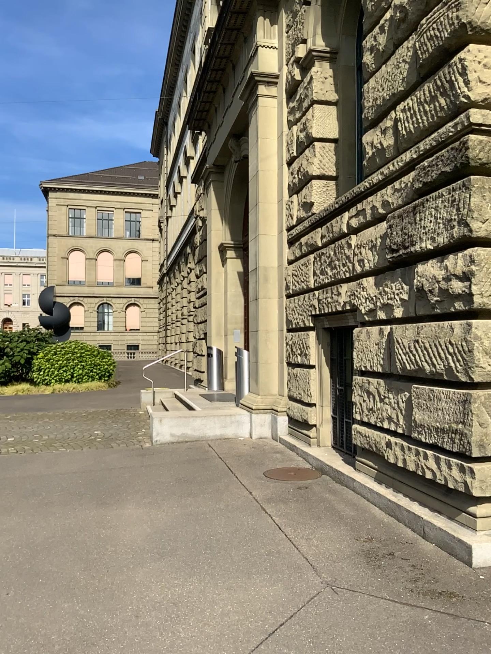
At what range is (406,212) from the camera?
4680 millimetres

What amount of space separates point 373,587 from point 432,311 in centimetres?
207

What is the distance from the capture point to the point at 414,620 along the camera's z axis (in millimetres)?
2975

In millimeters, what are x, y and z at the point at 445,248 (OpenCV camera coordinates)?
(1526, -549, 4164)

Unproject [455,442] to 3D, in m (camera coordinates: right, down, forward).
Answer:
(1.53, 0.89, 3.97)

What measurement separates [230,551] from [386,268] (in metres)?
2.77

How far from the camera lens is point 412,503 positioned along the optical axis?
14.6 ft

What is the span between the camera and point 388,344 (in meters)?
4.91

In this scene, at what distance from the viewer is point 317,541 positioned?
400 centimetres

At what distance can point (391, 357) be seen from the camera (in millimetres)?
4867

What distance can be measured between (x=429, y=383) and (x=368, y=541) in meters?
1.28

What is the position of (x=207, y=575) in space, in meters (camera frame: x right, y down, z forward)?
(-0.24, 1.64, 3.51)

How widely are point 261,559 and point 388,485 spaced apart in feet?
5.39

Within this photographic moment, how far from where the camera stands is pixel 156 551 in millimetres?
3814

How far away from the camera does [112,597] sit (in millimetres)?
3197

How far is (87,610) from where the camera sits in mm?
3051
